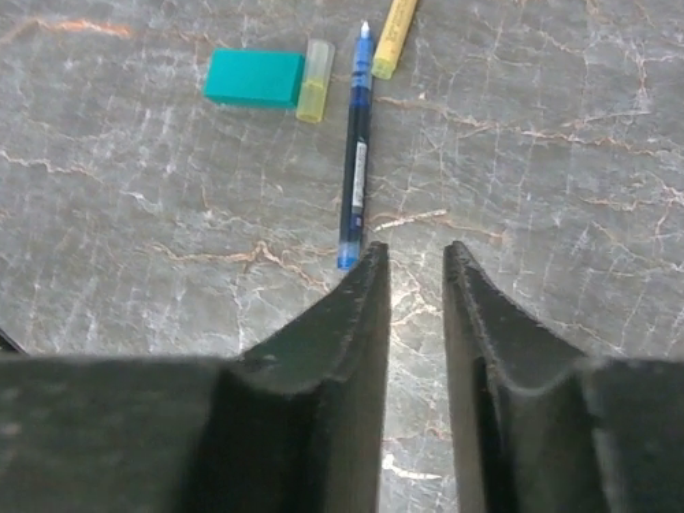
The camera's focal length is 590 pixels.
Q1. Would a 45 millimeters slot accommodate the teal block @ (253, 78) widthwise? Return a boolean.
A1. true

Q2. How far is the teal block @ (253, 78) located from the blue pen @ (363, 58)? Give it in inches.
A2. 2.2 inches

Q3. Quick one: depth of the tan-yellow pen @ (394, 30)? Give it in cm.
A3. 27.9 centimeters

